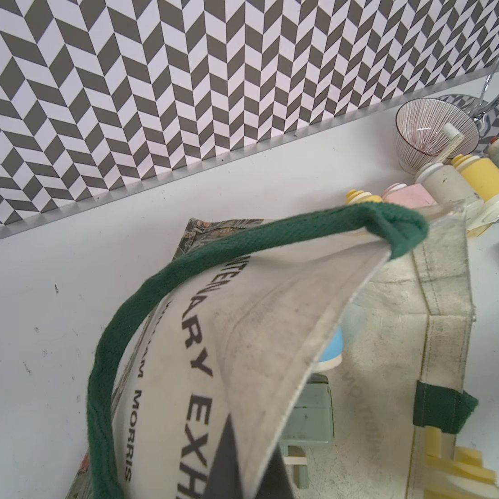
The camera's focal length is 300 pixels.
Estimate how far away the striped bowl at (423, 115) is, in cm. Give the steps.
True size ≈ 12.8 cm
Edges: (396, 143), (469, 115)
Apparent size = √((469 − 396)² + (143 − 115)²) = 78 px
Depth = focal length × true size ÷ apparent size = 300 × 12.8 ÷ 78 = 49.2 cm
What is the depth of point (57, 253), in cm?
44.2
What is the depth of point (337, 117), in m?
0.583
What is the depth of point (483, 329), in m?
0.408
